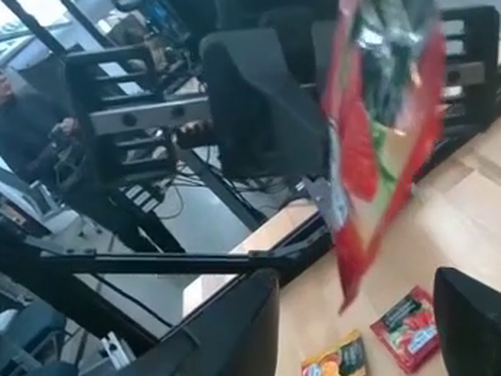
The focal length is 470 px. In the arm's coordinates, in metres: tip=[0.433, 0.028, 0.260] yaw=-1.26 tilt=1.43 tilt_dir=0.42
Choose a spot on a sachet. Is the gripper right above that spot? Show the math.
Sachet: at (377, 116)
Where the gripper would land: (363, 292)
Gap right in the image: about 0.025 m
Gap up in the image: about -0.003 m
Image right, in the arm's axes = (cos(yaw), sin(yaw)) = (cos(-1.26), sin(-1.26)) = (0.306, -0.952)
Image up, in the arm's axes = (-sin(yaw), cos(yaw)) = (0.952, 0.306)
Move = gap right * image right + gap up * image up = 0.025 * (0.306, -0.952) + (-0.003) * (0.952, 0.306) = (0.005, -0.025) m
New position = tip + move = (0.433, 0.028) + (0.005, -0.025) = (0.438, 0.003) m
Length of the move = sqrt(0.005^2 + (-0.025)^2) = 0.025 m
Lined up (within 0.02 m)? 0.025 >= 0.02, so no
